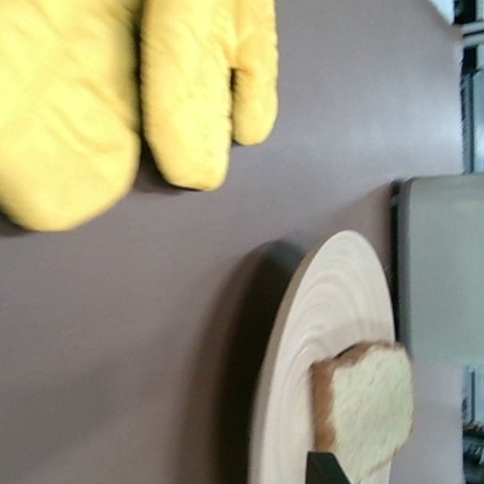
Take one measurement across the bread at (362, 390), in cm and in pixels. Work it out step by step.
Real span ≈ 10.7 cm
Endpoints: (360, 344), (367, 477)
Span in pixels = √((367 − 360)² + (477 − 344)²) = 133 px
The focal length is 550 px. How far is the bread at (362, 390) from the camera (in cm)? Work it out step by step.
Depth = focal length × real span / span in pixels = 550 × 10.7 / 133 = 44.2 cm
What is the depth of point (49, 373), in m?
0.223
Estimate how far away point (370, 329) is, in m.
0.490
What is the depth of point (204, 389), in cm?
32.2
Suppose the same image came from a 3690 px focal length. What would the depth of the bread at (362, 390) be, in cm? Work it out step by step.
Depth = focal length × real span / span in pixels = 3690 × 10.7 / 133 = 296.9 cm
